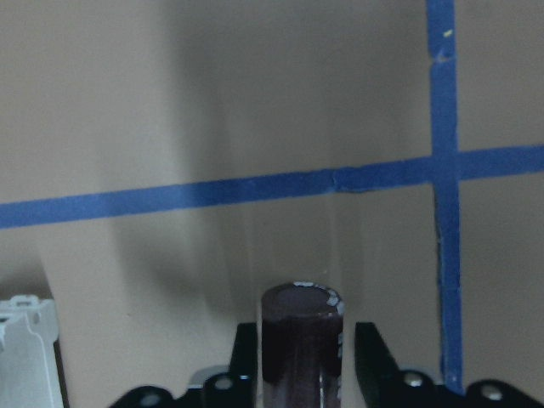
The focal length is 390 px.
Camera distance of the spot at (375, 218)? (Unit: cm)
=> That's 15.6 cm.
How far does the camera sit from the spot at (86, 51)? (Unit: cm)
=> Its depth is about 14.5 cm.
Distance of the spot at (457, 101) from the lens? (Unit: cm)
=> 14.7 cm or so.
